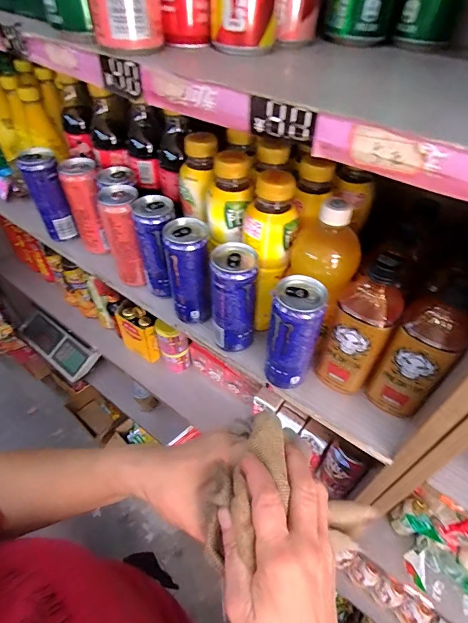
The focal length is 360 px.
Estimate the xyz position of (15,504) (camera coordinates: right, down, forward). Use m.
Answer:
(-0.191, 0.170, 0.308)

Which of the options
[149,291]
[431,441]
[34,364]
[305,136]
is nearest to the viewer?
[305,136]

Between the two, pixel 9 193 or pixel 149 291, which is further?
pixel 9 193

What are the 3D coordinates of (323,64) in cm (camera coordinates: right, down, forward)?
(8.8, -24.3, 35.8)

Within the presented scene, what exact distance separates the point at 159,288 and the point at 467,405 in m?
0.419

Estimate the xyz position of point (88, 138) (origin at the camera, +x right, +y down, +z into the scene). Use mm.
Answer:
(-237, -281, 596)

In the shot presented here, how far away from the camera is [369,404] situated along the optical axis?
438 mm

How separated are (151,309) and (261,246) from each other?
24.4cm

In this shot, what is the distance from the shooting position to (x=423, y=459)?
0.358 metres

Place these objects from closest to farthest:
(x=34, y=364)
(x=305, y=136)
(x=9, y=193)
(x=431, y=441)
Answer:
(x=305, y=136) < (x=431, y=441) < (x=9, y=193) < (x=34, y=364)

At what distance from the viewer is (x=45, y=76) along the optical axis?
0.671 m

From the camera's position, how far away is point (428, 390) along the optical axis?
0.378 meters

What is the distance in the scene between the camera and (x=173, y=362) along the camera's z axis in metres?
0.812

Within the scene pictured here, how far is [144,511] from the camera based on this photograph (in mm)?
1253

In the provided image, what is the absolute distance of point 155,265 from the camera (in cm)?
51.3

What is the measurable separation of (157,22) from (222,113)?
10.2 centimetres

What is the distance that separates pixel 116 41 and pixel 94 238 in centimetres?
36.3

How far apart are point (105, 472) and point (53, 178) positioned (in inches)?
19.12

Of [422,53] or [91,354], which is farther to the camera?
[91,354]

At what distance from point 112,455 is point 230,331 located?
0.667ft

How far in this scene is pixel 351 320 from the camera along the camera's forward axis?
36.6cm

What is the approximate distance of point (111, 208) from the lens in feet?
1.580

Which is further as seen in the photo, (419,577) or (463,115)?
(419,577)
